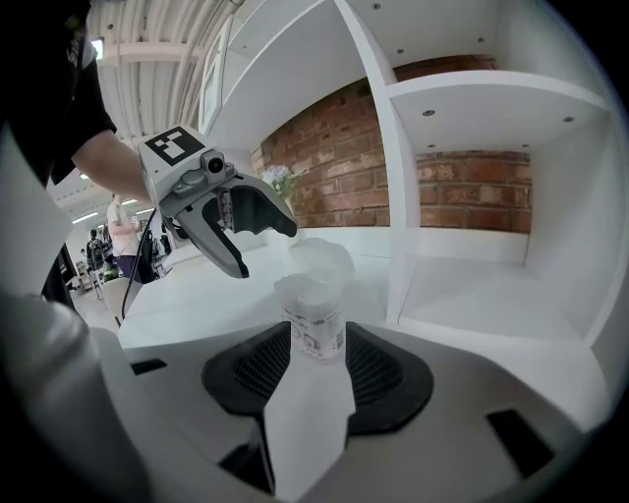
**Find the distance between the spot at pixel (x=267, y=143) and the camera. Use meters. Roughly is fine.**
0.66

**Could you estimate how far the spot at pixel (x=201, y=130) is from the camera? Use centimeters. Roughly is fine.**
41

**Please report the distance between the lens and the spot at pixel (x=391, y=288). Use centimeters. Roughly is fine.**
15

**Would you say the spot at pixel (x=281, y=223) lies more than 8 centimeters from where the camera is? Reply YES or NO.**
YES

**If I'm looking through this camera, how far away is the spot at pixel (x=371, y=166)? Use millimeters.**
399

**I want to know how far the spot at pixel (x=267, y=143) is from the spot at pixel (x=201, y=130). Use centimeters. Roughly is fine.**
33

